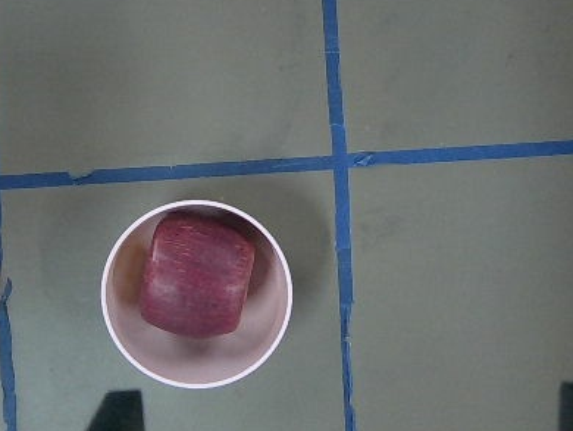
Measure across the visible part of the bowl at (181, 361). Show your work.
Real span ≈ 12.1 cm
Opposite edges: (196, 200), (196, 387)
Apparent span = 387 - 200 = 187 px
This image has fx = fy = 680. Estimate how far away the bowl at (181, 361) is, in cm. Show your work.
Distance from the camera = focal length · real span / apparent span = 680 · 12.1 / 187 = 44.0 cm
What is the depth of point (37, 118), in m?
0.477
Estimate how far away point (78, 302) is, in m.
0.487
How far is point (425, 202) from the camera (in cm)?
48.3
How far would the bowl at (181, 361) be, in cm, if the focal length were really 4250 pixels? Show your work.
Distance from the camera = focal length · real span / apparent span = 4250 · 12.1 / 187 = 275.0 cm
